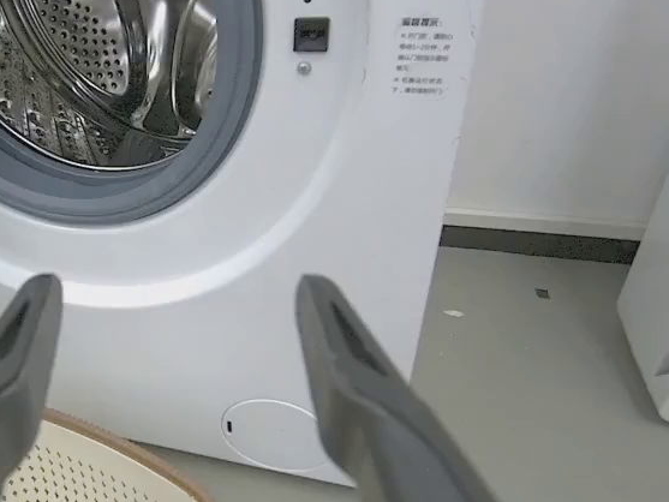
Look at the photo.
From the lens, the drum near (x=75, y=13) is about 73 centimeters away.
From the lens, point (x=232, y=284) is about 49 centimeters away.
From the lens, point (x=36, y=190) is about 49 centimeters away.
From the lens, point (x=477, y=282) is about 99 centimeters away.
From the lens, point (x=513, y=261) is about 105 centimeters away.
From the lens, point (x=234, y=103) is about 42 centimeters away.
